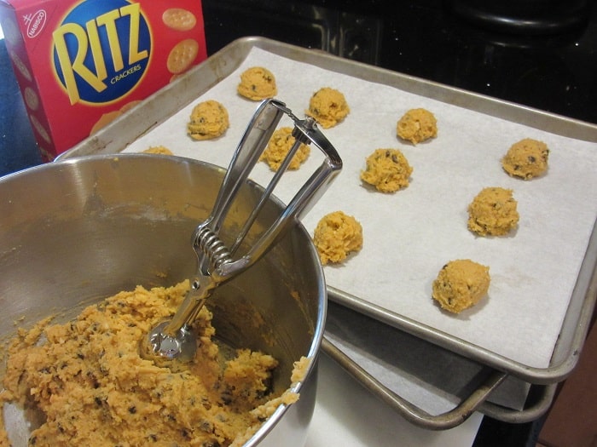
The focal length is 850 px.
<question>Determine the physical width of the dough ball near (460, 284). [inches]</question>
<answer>1.5</answer>
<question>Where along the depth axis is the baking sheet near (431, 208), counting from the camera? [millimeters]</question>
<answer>742</answer>
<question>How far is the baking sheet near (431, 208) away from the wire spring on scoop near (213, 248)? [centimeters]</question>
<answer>28.7</answer>
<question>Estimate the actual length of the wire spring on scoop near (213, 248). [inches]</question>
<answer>1.0</answer>
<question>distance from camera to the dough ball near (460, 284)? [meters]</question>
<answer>0.624</answer>
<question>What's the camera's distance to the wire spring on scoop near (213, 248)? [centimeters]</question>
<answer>51.0</answer>
